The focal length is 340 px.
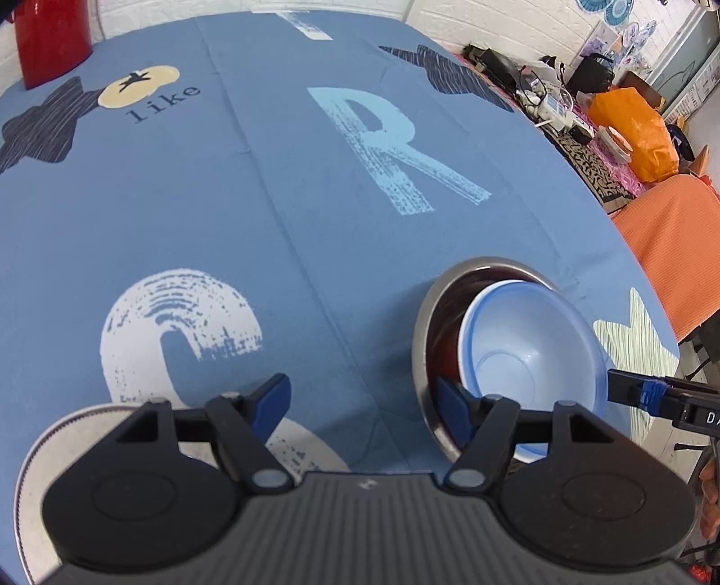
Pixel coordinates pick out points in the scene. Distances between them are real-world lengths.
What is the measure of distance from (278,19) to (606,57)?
137.9 cm

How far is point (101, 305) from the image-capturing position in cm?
16.2

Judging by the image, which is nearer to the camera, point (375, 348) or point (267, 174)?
point (375, 348)

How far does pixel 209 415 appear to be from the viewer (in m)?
0.085

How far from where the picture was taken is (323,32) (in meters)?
0.431

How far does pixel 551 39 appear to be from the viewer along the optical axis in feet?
2.598

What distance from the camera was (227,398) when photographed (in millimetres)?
97

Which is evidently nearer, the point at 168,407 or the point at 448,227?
the point at 168,407

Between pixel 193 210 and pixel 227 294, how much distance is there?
0.074 meters

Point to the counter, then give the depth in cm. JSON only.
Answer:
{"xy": [270, 203], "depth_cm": 23.3}

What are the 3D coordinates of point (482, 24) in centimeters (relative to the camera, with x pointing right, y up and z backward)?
(31.4, 78.3, -68.0)

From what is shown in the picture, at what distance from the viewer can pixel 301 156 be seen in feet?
0.865

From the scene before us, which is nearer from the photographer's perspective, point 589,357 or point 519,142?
point 589,357

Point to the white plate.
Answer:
(32, 455)

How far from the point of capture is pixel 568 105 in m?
0.775

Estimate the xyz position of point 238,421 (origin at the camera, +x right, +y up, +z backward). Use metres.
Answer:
(-0.036, -0.033, -0.081)

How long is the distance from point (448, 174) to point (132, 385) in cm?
31.5

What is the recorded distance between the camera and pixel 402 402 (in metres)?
0.196

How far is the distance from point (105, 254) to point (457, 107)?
43.8 cm
